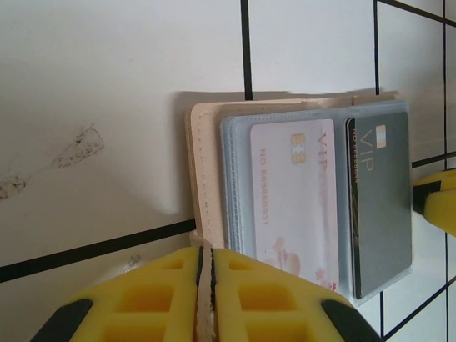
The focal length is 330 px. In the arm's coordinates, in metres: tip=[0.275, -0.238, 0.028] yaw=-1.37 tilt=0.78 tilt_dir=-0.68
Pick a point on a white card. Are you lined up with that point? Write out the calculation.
White card: at (293, 153)
Where the gripper would land if lowered vertically: (170, 246)
Gap right in the image ≈ 0.044 m
Gap up in the image ≈ 0.030 m
Image right, in the arm's axes = (cos(yaw), sin(yaw)) = (cos(-1.37), sin(-1.37)) = (0.199, -0.980)
Image up, in the arm's axes = (-sin(yaw), cos(yaw)) = (0.980, 0.199)
Move = gap right * image right + gap up * image up = 0.044 * (0.199, -0.980) + 0.030 * (0.980, 0.199) = (0.038, -0.037) m
New position = tip + move = (0.275, -0.238) + (0.038, -0.037) = (0.313, -0.275) m
Distance to move = sqrt(0.038^2 + (-0.037)^2) = 0.053 m
Lined up (within 0.02 m)? 0.053 >= 0.02, so no
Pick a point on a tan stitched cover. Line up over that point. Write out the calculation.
Tan stitched cover: at (202, 120)
Where the gripper would land if lowered vertically: (170, 246)
Gap right in the image ≈ 0.007 m
Gap up in the image ≈ 0.041 m
Image right, in the arm's axes = (cos(yaw), sin(yaw)) = (cos(-1.37), sin(-1.37)) = (0.199, -0.980)
Image up, in the arm's axes = (-sin(yaw), cos(yaw)) = (0.980, 0.199)
Move = gap right * image right + gap up * image up = 0.007 * (0.199, -0.980) + 0.041 * (0.980, 0.199) = (0.042, 0.001) m
New position = tip + move = (0.275, -0.238) + (0.042, 0.001) = (0.317, -0.237) m
Distance to move = sqrt(0.042^2 + 0.001^2) = 0.042 m
Lined up already (within 0.02 m)? 0.042 >= 0.02, so no
